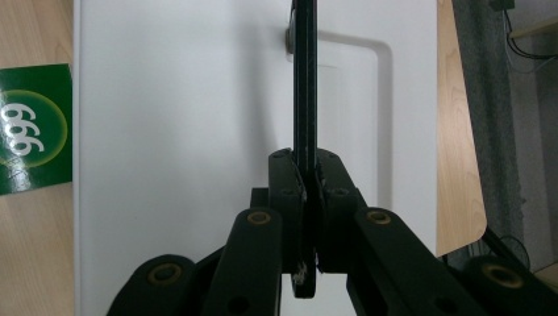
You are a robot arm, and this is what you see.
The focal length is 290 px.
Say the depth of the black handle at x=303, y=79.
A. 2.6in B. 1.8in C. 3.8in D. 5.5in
C
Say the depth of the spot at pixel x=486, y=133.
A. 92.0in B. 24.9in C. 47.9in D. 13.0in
C
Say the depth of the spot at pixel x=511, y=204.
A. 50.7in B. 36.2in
A
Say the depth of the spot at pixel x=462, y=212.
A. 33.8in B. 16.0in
B
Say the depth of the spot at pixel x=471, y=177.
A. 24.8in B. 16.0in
B
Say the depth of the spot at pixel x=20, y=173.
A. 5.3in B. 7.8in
B
